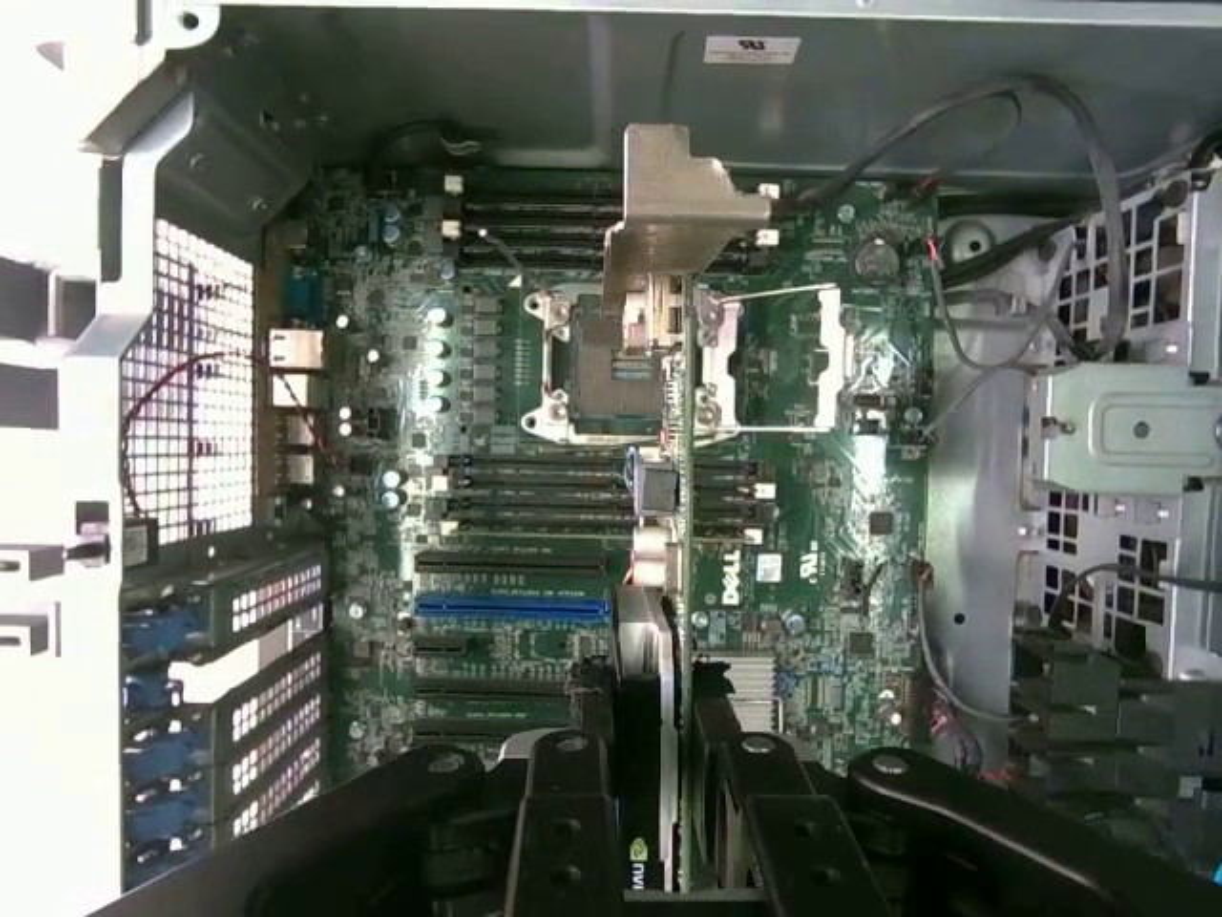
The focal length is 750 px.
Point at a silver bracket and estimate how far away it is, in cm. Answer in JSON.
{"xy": [1117, 428], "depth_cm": 27.8}
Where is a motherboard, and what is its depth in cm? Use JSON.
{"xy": [489, 505], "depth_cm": 35.5}
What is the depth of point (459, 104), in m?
0.294
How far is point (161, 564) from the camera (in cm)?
25.2
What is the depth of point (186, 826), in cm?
25.3
